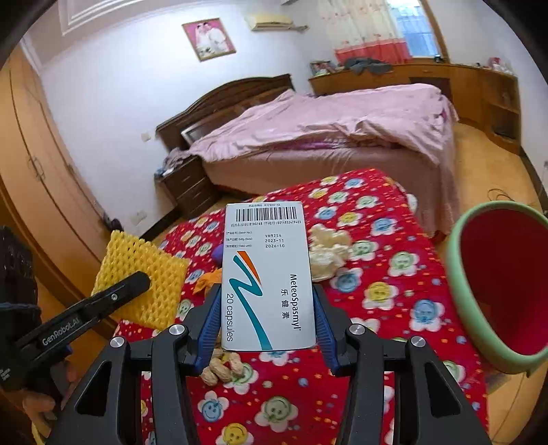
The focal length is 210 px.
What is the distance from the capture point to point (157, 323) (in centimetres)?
15.3

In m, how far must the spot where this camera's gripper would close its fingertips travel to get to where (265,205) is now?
0.054

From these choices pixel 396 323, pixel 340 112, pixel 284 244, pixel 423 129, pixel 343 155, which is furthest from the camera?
pixel 340 112

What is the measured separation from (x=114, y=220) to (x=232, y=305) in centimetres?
180.7

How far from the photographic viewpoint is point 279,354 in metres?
0.196

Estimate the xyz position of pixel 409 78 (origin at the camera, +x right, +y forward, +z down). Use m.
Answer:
(1.807, 1.709, -2.002)

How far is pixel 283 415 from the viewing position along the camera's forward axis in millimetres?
141

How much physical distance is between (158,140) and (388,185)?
2.143 m

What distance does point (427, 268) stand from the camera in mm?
189

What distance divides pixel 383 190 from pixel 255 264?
1.034 ft

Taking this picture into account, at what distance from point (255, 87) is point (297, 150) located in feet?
6.348

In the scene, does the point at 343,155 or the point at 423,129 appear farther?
the point at 343,155

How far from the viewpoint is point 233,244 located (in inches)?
4.71

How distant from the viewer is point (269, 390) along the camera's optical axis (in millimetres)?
166

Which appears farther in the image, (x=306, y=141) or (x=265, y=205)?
(x=306, y=141)

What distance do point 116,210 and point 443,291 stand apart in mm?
2273

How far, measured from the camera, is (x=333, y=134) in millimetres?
838

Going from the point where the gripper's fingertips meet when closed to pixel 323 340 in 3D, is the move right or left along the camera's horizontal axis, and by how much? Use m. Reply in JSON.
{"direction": "right", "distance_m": 0.023}

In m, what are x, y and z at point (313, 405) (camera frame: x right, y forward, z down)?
(0.040, 0.140, 0.153)

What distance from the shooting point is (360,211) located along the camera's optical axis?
1.032 ft

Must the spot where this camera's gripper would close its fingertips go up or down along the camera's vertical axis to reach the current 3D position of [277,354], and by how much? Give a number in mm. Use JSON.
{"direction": "down", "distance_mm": 89}

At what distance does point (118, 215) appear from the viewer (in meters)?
1.699

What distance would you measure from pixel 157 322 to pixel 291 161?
3.278 ft

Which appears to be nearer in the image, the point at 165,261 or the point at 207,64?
the point at 165,261

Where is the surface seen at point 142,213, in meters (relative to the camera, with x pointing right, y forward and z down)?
(-1.278, 1.863, -0.209)

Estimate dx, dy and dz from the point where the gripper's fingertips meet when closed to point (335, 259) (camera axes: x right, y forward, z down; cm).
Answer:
(7.4, 10.1, -0.8)

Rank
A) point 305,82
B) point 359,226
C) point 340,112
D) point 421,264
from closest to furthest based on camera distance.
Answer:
1. point 421,264
2. point 359,226
3. point 340,112
4. point 305,82
